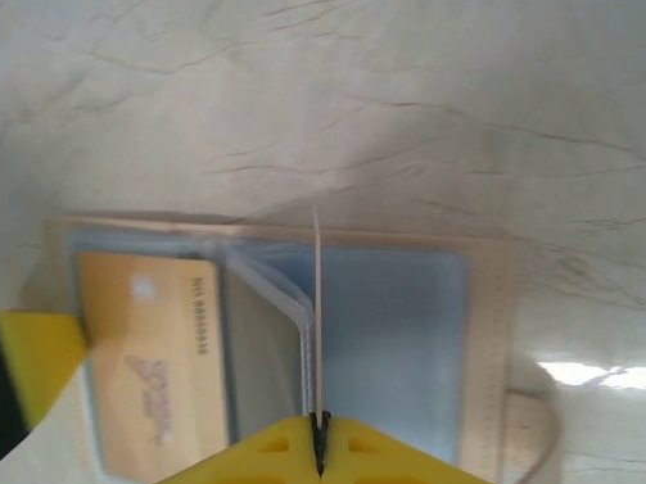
### Less than 0.085 m from the camera: is that where the gold-orange credit card at (152, 358) is? Reply YES or NO.
NO

### What is the true 3D distance from the spot at pixel (549, 28) to the gold-orange credit card at (152, 358)?
about 0.148 m

### The spot at pixel (549, 28) vs the spot at pixel (284, 242): is the first one farther from the camera? Reply YES or NO.
NO

### Can you tell how much farther the camera is from the spot at pixel (519, 421) than from the spot at pixel (323, 471)?
about 0.066 m

### Find the depth of the spot at pixel (153, 204).
about 0.166 m

### Is the spot at pixel (129, 34) nearer the camera than the spot at pixel (471, 376) is? Reply YES or NO.
NO

### Could you tell me how far apart the spot at pixel (323, 471) and the spot at pixel (519, 421) really are?
about 0.086 m

### I need the actual distance from the spot at pixel (153, 204) to the spot at pixel (471, 376), not the on-screen one.
about 0.112 m

